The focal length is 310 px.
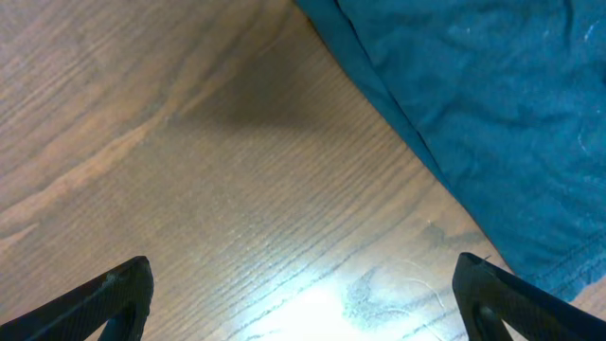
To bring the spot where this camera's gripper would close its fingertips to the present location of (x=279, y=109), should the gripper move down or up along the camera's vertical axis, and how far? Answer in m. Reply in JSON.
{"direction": "up", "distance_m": 0.080}

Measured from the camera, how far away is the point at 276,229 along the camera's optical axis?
231 millimetres

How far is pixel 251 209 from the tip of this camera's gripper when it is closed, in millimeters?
142

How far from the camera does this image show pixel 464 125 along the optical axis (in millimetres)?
228

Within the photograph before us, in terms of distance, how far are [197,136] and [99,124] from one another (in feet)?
0.256

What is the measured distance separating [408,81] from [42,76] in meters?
0.285

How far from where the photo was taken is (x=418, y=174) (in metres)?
0.230

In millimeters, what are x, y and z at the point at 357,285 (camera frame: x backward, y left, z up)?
(-228, -43, -86)

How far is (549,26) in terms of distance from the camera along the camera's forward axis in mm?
229

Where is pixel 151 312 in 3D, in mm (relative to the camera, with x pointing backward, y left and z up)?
(-231, 113, -108)

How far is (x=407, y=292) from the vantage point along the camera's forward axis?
22.7cm

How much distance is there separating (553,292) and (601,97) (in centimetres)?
14.8

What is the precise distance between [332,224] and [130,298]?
0.163m

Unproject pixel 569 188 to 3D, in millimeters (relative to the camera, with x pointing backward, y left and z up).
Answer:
(-225, -199, -14)

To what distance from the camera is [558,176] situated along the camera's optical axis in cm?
22.5

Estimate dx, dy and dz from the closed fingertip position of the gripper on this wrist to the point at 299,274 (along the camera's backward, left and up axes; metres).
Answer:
(-0.134, 0.000, -0.043)

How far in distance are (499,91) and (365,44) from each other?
0.106 meters

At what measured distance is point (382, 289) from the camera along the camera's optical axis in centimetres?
22.7

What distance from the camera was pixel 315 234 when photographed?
0.754 feet

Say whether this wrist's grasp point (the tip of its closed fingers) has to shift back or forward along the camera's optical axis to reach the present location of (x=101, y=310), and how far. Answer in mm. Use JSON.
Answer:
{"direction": "back", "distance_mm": 22}

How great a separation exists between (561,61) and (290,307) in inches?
10.79

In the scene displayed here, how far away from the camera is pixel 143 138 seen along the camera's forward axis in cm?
23.6
